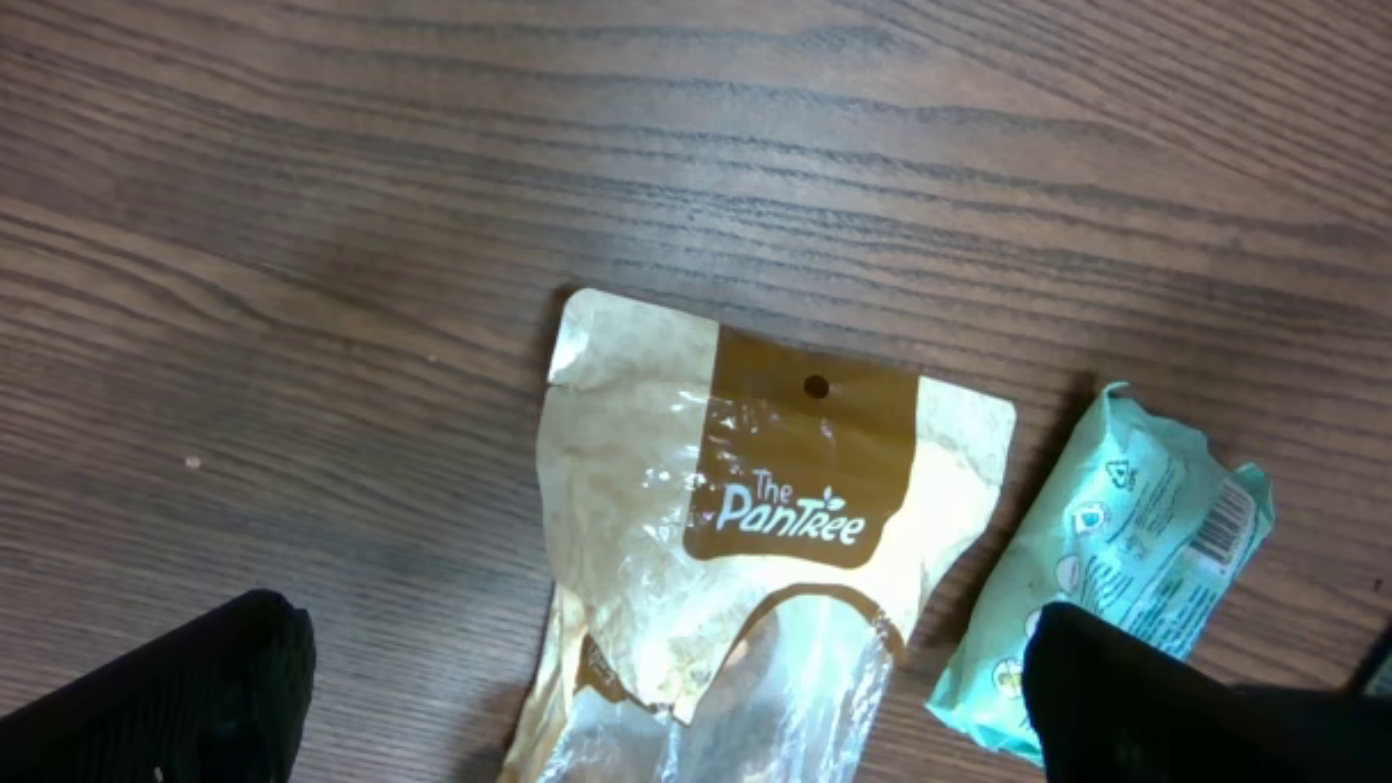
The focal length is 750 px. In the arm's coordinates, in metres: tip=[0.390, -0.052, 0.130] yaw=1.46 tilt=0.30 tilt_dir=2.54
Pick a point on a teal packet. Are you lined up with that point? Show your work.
Teal packet: at (1145, 527)
Going straight down, the gripper lands at: (600, 423)
Offset right in the picture ~ 0.173 m
Offset up in the picture ~ -0.040 m
Picture right, in the arm's axes = (cos(yaw), sin(yaw)) = (cos(1.46), sin(1.46)) = (0.111, 0.994)
Picture up, in the arm's axes = (-sin(yaw), cos(yaw)) = (-0.994, 0.111)
Move = offset right * picture right + offset up * picture up = 0.173 * (0.111, 0.994) + (-0.040) * (-0.994, 0.111) = (0.059, 0.168) m
New position = tip + move = (0.390, -0.052) + (0.059, 0.168) = (0.449, 0.116) m
Length of the move = sqrt(0.059**2 + 0.168**2) = 0.178 m
Lined up (within 0.02 m)? 0.178 >= 0.02, so no
